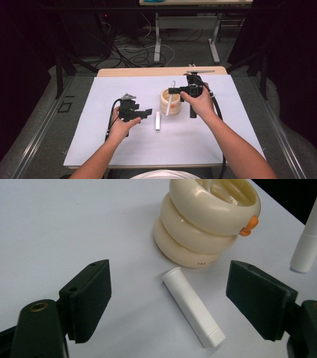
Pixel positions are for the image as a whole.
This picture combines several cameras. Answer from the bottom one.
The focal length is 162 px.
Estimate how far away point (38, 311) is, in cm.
6.3
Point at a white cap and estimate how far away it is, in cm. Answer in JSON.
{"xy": [192, 308], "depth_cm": 16.6}
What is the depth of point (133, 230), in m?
0.229
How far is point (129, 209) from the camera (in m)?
0.249
